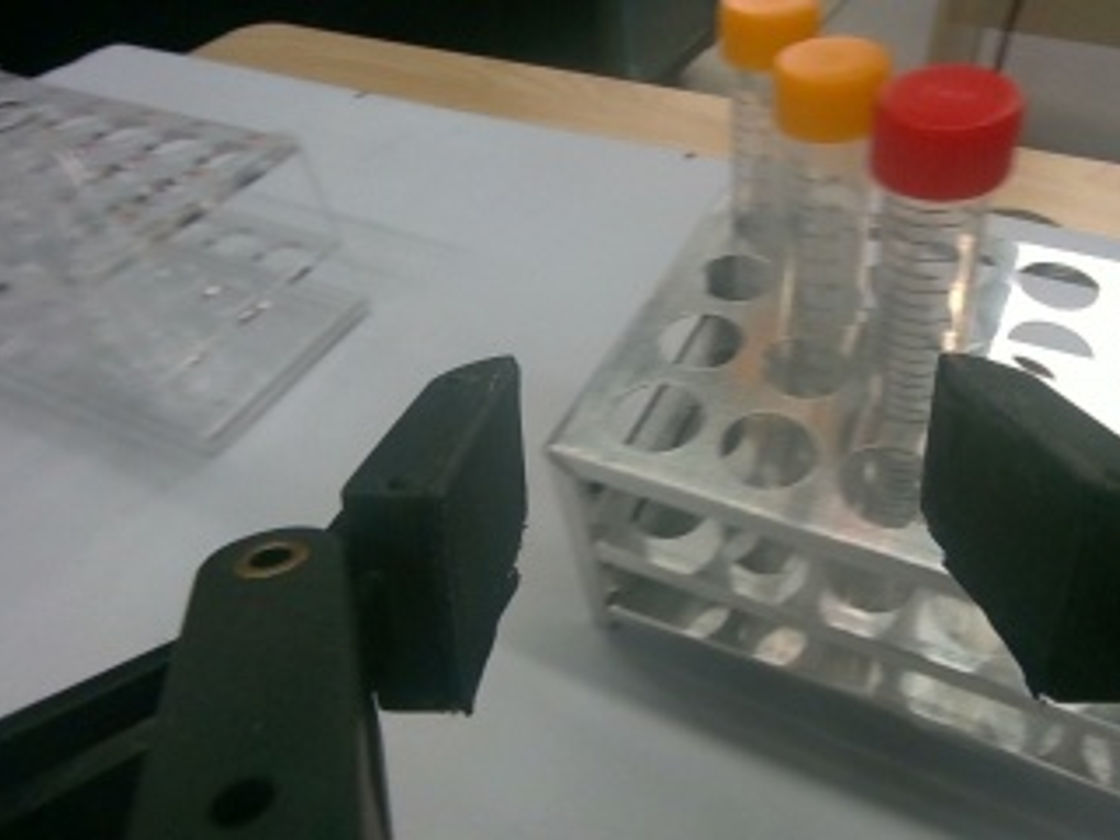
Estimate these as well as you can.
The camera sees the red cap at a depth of 4 in.
